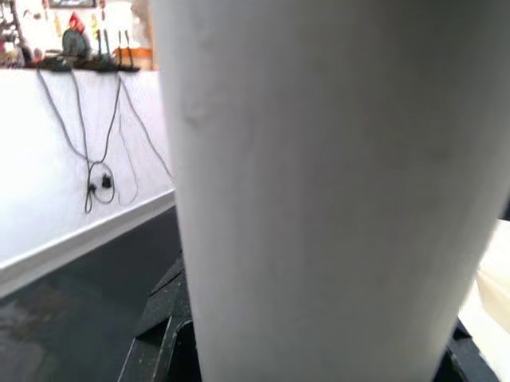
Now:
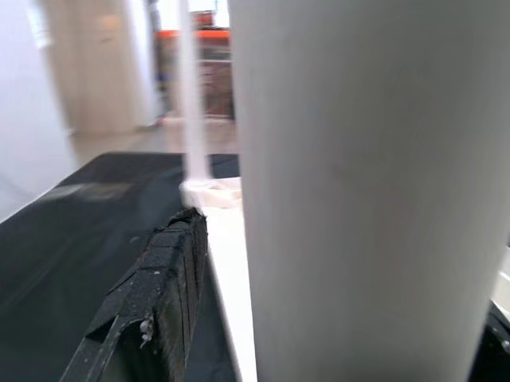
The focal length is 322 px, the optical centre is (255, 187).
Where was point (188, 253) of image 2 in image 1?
on the gripper
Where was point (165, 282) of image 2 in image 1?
on the gripper
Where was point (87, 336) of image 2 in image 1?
on the gripper
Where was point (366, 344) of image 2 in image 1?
out of view
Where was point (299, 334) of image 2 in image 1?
out of view
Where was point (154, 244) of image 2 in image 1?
on the gripper
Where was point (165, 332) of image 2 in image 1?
on the gripper
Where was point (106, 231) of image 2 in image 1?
hidden
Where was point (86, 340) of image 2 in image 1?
on the gripper
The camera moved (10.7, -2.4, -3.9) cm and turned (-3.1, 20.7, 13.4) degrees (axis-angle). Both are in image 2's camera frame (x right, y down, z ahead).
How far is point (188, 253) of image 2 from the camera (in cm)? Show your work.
In image 1: it moves with the camera, so can't triangulate
Estimated depth ≈ 7.9 cm
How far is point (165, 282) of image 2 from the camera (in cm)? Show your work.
In image 1: it moves with the camera, so can't triangulate
Estimated depth ≈ 6.6 cm
